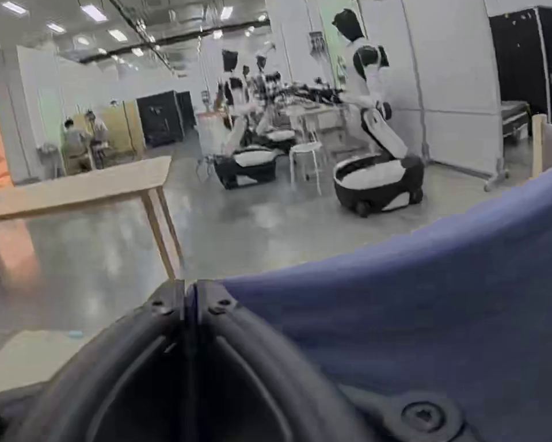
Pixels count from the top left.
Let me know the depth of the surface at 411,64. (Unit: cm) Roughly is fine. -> Approx. 299 cm
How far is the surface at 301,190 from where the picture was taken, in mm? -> Approx. 3349 mm
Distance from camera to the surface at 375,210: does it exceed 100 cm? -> Yes
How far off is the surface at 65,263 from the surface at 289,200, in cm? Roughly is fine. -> Approx. 214 cm
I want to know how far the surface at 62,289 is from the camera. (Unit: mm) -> Approx. 2050 mm
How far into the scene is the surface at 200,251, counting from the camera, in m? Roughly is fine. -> Approx. 2.50 m
